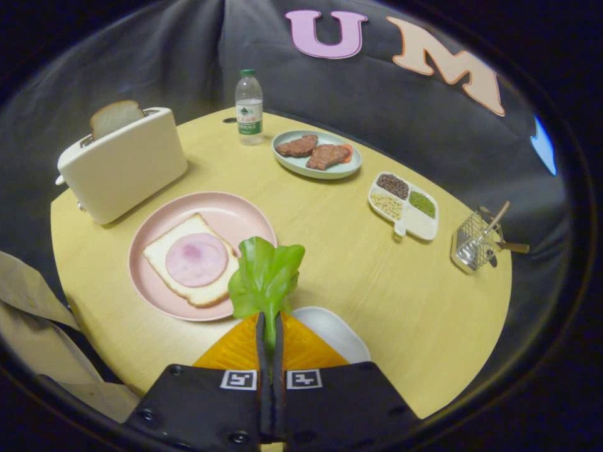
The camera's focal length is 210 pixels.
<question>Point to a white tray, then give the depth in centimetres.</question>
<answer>[333, 329], 22.5 cm</answer>
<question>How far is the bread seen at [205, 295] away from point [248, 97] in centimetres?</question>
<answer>44.4 cm</answer>
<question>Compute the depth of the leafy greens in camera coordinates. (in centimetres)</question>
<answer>14.6 cm</answer>
